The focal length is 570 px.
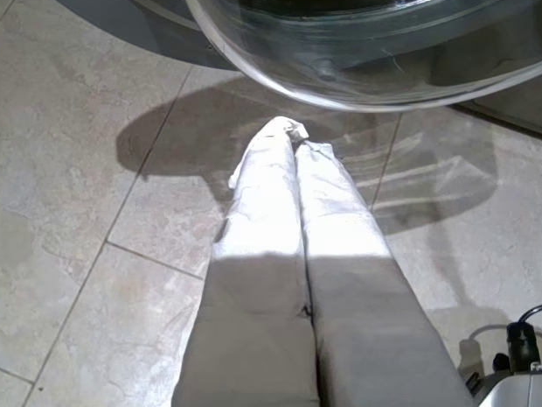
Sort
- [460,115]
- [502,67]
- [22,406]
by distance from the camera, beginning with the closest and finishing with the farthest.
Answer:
[502,67] → [22,406] → [460,115]

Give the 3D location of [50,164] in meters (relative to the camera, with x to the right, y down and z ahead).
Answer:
(-0.330, -0.059, 0.830)

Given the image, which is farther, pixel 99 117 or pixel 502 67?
pixel 99 117

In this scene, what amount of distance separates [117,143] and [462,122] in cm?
53.2

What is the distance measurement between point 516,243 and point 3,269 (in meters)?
0.722

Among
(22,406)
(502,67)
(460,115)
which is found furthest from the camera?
(460,115)

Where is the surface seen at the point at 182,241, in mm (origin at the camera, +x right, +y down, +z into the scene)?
(-126, 52, 801)

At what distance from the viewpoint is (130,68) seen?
89.6 cm

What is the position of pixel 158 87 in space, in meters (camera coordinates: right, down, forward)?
(-0.179, -0.183, 0.887)

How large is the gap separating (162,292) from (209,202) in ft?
0.476

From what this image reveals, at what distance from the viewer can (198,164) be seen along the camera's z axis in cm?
84.4

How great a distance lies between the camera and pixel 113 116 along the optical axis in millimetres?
865

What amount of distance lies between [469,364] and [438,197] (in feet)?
0.772

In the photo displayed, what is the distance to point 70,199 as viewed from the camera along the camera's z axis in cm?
81.3

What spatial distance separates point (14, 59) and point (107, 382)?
531 mm

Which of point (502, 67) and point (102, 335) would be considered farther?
point (102, 335)

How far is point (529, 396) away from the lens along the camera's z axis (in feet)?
1.671

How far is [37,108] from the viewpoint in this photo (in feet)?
2.828

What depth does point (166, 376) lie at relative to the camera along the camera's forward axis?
0.735 m

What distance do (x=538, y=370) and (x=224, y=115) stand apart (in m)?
0.550

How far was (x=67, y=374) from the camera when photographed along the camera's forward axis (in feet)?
2.390

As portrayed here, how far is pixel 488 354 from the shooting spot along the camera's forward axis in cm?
77.1
